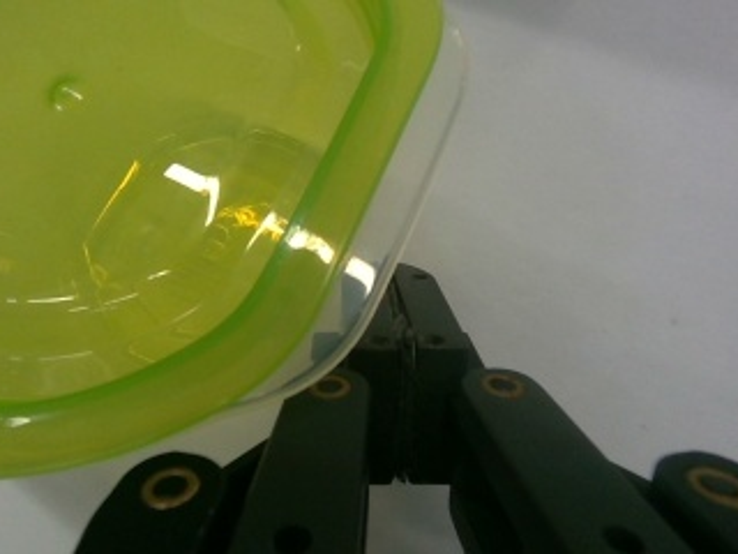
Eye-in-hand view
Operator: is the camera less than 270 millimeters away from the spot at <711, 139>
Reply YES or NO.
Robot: YES.
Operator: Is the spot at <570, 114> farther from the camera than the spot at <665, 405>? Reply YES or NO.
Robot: YES.
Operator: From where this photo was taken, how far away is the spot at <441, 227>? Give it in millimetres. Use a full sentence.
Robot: The spot at <441, 227> is at a depth of 122 millimeters.
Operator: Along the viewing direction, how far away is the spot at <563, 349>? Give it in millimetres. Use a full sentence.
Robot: The picture puts the spot at <563, 349> at a depth of 110 millimeters.
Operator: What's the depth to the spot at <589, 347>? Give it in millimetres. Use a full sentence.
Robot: Measured from the camera, the spot at <589, 347> is 110 millimeters away.
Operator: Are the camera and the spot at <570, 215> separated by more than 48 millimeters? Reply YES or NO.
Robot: YES.
